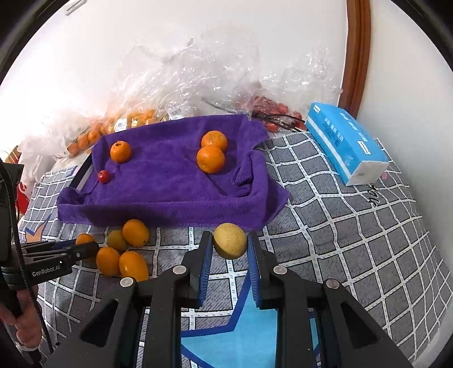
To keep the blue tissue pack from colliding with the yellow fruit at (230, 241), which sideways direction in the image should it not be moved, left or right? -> Left.
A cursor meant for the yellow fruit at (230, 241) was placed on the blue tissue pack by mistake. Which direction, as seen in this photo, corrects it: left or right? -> Left.
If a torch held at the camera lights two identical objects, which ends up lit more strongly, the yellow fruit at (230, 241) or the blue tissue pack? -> The yellow fruit.
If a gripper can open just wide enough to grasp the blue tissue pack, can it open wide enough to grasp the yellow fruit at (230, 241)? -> Yes.
